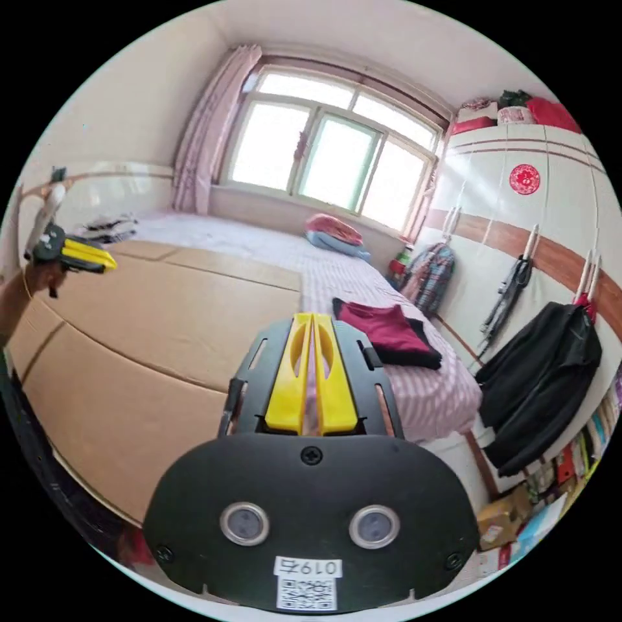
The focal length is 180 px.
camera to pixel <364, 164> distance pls Close to 1.73 meters.
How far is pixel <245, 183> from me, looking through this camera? About 1.72 meters from the camera.
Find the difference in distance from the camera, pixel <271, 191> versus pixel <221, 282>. Just about 1.26 meters.
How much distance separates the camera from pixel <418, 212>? 1.93 meters.
